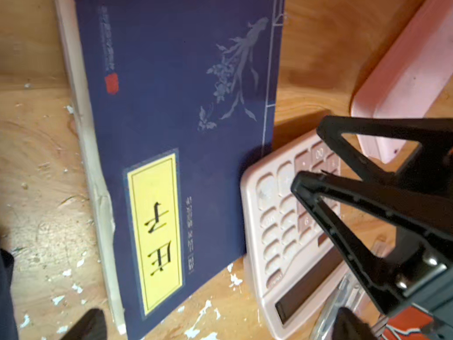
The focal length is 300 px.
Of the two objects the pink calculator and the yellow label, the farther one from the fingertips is the pink calculator.
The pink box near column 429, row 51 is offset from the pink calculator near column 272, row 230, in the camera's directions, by 15.3 cm to the right, 14.4 cm up and 4.3 cm forward.
